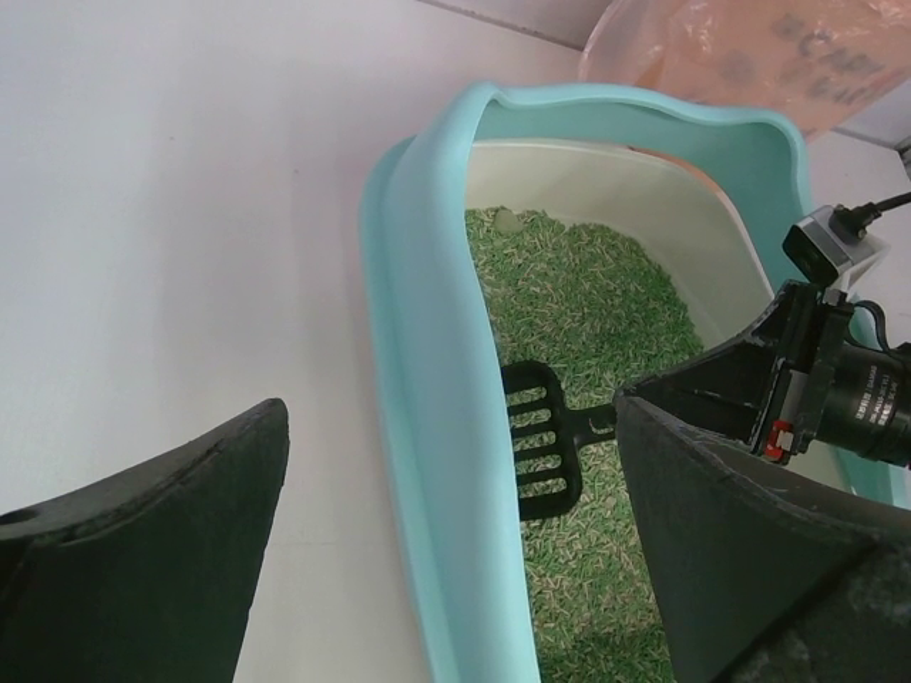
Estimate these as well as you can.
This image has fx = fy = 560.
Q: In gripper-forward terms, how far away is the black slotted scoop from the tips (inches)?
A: Approximately 4.0 inches.
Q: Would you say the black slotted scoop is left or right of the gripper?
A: Right.
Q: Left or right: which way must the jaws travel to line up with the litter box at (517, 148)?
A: Right.
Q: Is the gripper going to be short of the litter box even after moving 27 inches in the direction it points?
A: No.
